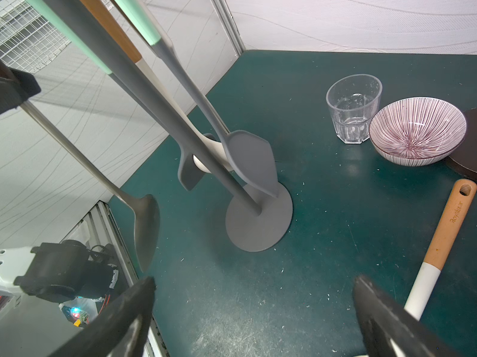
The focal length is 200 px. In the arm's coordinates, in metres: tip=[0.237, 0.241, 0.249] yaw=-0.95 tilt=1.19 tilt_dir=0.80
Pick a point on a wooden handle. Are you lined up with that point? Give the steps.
Wooden handle: pixel (465, 187)
Spot straight below the gripper: (323, 329)
Error right in the image ≈ 0.216 m
Error up in the image ≈ 0.139 m
Image right, in the arm's axes = (cos(yaw), sin(yaw)) = (cos(-0.95), sin(-0.95)) = (0.582, -0.813)
Image up, in the arm's axes = (-sin(yaw), cos(yaw)) = (0.813, 0.582)
Move = error right * image right + error up * image up = 0.216 * (0.582, -0.813) + 0.139 * (0.813, 0.582) = (0.239, -0.095) m
Target = tip + move = (0.237, 0.241) + (0.239, -0.095) = (0.476, 0.146) m
Length of the move = sqrt(0.239^2 + (-0.095)^2) = 0.257 m
Lined up (within 0.02 m)? 0.257 >= 0.02, so no
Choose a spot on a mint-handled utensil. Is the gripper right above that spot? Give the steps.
Mint-handled utensil: pixel (249, 150)
Spot straight below the gripper: (323, 329)
Error right in the image ≈ -0.047 m
Error up in the image ≈ 0.192 m
Image right, in the arm's axes = (cos(yaw), sin(yaw)) = (cos(-0.95), sin(-0.95)) = (0.582, -0.813)
Image up, in the arm's axes = (-sin(yaw), cos(yaw)) = (0.813, 0.582)
Move = error right * image right + error up * image up = -0.047 * (0.582, -0.813) + 0.192 * (0.813, 0.582) = (0.129, 0.150) m
Target = tip + move = (0.237, 0.241) + (0.129, 0.150) = (0.366, 0.391) m
Length of the move = sqrt(0.129^2 + 0.150^2) = 0.198 m
Lined up (within 0.02 m)? 0.198 >= 0.02, so no
